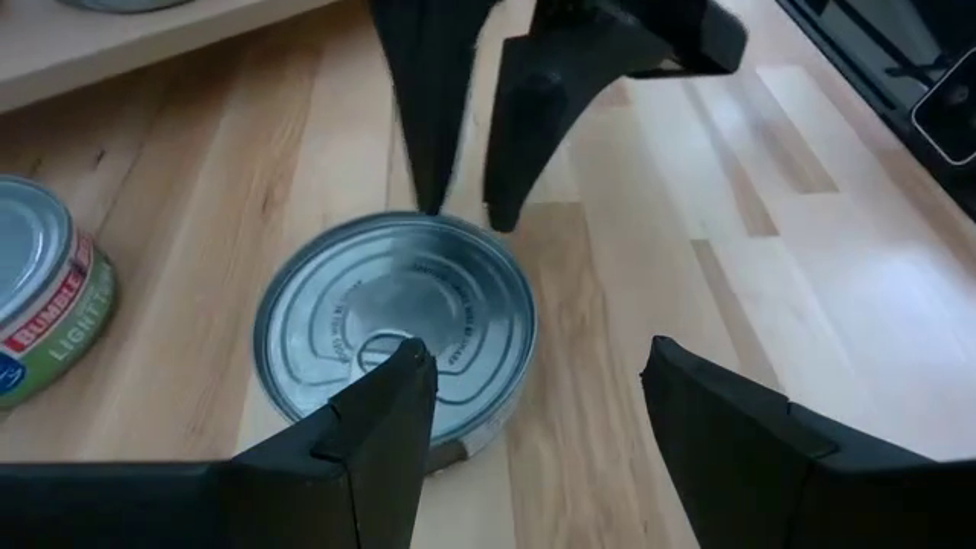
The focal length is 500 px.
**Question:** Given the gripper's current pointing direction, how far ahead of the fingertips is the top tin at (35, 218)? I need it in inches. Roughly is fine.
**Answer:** Measured along the approach axis, the fingertips are short of the top tin at (35, 218) by 3 inches.

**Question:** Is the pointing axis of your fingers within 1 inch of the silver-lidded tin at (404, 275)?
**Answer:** No.

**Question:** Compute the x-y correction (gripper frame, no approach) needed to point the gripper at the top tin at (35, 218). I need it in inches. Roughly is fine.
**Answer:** Aligning the claw with the top tin at (35, 218) in the tool frame takes 7 inches to the left and 1 inch up.

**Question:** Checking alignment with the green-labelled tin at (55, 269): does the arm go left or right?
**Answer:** To bring the tool in line with the green-labelled tin at (55, 269), nudge it left.

